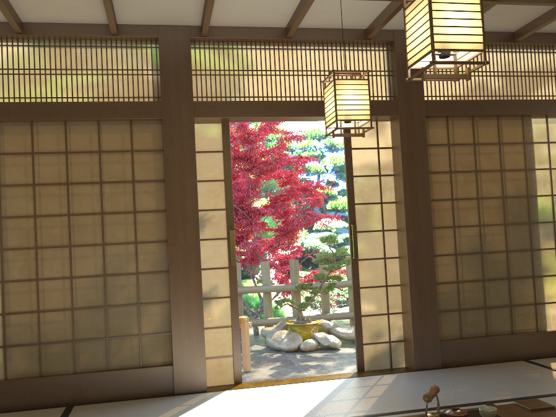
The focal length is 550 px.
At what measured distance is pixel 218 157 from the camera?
4.72 meters

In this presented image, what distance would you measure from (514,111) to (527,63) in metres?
0.53

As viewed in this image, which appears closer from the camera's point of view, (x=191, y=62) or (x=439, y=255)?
(x=191, y=62)

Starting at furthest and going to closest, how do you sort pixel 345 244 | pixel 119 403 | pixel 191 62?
pixel 345 244, pixel 191 62, pixel 119 403

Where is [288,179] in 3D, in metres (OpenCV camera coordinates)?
(0.16, -0.43, 8.30)

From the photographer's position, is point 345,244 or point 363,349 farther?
point 345,244

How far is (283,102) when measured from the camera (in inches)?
184

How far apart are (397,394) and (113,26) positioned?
3529mm

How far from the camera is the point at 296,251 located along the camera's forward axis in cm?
876

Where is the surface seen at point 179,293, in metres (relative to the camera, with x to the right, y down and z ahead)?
(-0.79, 0.68, 4.38)

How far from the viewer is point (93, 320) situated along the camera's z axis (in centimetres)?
432

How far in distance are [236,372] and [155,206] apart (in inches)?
61.1

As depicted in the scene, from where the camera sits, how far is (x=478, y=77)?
16.9 feet

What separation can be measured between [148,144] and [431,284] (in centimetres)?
270

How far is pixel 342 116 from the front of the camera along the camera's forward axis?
3.23 metres

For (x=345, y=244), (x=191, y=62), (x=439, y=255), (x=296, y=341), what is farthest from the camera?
(x=345, y=244)

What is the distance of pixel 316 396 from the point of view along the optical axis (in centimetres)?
409

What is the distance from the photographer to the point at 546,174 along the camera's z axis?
5232mm

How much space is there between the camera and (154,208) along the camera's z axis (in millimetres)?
4473

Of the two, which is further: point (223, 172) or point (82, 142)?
point (223, 172)

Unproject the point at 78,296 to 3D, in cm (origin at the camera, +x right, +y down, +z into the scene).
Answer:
(-158, 70, 431)

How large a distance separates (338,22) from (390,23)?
47 centimetres

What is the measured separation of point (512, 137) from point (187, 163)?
3.02m
